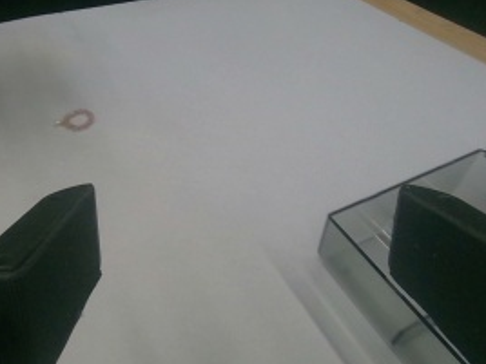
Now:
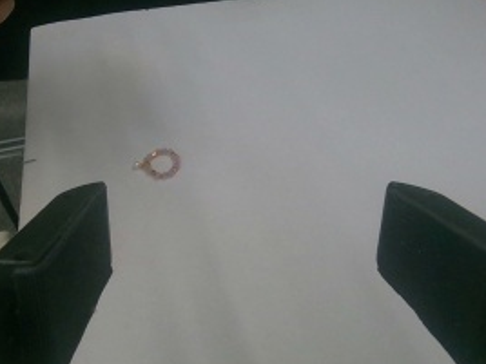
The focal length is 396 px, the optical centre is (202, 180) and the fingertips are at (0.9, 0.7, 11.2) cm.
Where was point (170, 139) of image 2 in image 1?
[84, 102]
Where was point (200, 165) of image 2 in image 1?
[111, 118]
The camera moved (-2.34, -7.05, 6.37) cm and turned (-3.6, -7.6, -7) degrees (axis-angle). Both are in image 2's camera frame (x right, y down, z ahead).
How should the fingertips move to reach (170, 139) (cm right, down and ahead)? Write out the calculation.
Same point in image 1: (84, 102)
Lens distortion: small
Corrected for the turn = (84, 102) rotated by (3.6, 7.6, 7) degrees = (149, 68)
Disparity in y = 68 − 139 = -71 px
Pixels from centre = 68 − 180 = -112 px
Depth = (focal length × move down − pixels from centre × move ahead) ÷ disparity = (396 × (-7.05) − (-112) × 6.37) ÷ (-71) = (-2791.8 − (-713.44)) ÷ (-71) = -2078.36 ÷ (-71) = 29.3 cm
Right of the camera = (x − centre x) × depth ÷ focal length = (170 − 202) × 29.3 ÷ 396 = -2.4 cm
Down from the camera = (y − centre y) × depth ÷ focal length = (139 − 180) × 29.3 ÷ 396 = -3.0 cm
Offset = (right, down, depth) − fingertips = (-2.4, -3.0, 29.3) − (0.9, 0.7, 11.2) = (-3.3, -3.7, 18.1) cm
Between the fingers? no
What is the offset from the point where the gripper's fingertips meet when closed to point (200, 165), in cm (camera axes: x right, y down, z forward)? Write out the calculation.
Same point in image 1: (111, 118)
Lens distortion: small
Corrected for the turn = (111, 118) rotated by (3.6, 7.6, 7) degrees = (174, 86)
Disparity in y = 86 − 165 = -79 px
Pixels from centre = 86 − 180 = -94 px
Depth = (focal length × move down − pixels from centre × move ahead) ÷ disparity = (396 × (-7.05) − (-94) × 6.37) ÷ (-79) = (-2791.8 − (-598.78)) ÷ (-79) = -2193.02 ÷ (-79) = 27.8 cm
Right of the camera = (x − centre x) × depth ÷ focal length = (200 − 202) × 27.8 ÷ 396 = -0.1 cm
Down from the camera = (y − centre y) × depth ÷ focal length = (165 − 180) × 27.8 ÷ 396 = -1.1 cm
Offset = (right, down, depth) − fingertips = (-0.1, -1.1, 27.8) − (0.9, 0.7, 11.2) = (-1.0, -1.8, 16.6) cm
Between the fingers? no
